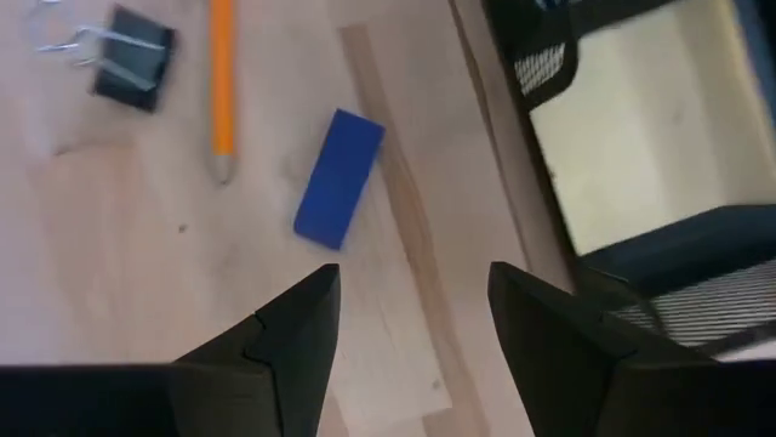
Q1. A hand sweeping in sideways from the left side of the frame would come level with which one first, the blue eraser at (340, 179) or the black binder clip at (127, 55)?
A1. the black binder clip

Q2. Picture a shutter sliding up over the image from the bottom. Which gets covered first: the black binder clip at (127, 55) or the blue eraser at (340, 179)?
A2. the blue eraser

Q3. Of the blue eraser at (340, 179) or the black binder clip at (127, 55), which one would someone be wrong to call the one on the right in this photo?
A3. the black binder clip

